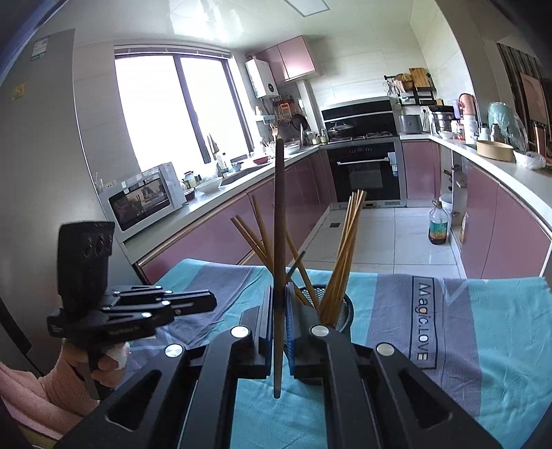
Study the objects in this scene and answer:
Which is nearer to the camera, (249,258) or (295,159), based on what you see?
(249,258)

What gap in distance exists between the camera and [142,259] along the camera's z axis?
26.25 inches

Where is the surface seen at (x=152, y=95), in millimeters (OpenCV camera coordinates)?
(-999, -1146, 1182)

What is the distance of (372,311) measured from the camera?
0.930 ft

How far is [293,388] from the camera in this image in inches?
8.51

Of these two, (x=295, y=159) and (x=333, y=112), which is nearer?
(x=295, y=159)

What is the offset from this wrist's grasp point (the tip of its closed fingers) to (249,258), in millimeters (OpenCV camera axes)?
(-160, 70, 1063)

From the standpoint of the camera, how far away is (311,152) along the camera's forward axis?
1987 mm

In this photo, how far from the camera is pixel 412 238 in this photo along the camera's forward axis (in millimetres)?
1538

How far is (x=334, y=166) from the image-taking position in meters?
2.192

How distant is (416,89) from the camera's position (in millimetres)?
1607

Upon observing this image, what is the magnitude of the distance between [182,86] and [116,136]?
0.891 meters

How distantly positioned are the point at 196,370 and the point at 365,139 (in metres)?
2.302

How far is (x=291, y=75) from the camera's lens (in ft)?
6.666

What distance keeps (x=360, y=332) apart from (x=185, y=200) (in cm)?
106.8

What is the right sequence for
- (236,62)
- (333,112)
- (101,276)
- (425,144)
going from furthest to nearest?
1. (333,112)
2. (236,62)
3. (425,144)
4. (101,276)

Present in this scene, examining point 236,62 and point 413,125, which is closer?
point 413,125

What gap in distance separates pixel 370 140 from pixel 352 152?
0.786ft

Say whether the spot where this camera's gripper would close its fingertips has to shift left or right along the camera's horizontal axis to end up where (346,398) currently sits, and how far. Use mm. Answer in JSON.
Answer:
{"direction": "right", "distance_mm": 18}

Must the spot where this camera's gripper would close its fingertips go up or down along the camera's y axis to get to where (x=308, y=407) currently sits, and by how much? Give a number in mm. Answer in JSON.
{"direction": "down", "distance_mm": 158}

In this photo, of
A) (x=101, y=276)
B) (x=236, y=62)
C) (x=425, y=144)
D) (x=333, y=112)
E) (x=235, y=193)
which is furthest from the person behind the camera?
(x=333, y=112)

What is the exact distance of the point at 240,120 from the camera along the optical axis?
213.7 cm

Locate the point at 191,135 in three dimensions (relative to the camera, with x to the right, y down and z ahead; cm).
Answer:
(-75.3, -91.1, 158.7)

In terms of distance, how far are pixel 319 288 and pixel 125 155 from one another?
1391 mm

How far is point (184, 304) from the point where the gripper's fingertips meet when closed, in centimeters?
9.1

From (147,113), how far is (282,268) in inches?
69.14

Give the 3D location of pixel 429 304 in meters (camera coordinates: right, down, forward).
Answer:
(0.226, 0.097, 0.246)
